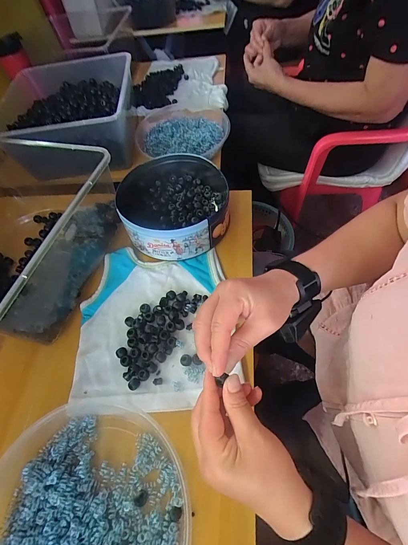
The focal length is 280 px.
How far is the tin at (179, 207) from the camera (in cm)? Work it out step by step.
Endpoints: (115, 204), (228, 204)
Physical span ≈ 20.5 cm
Span in pixels = 228 - 115 = 113 px
Distance = focal length × physical span / span in pixels = 280 × 20.5 / 113 = 50.8 cm
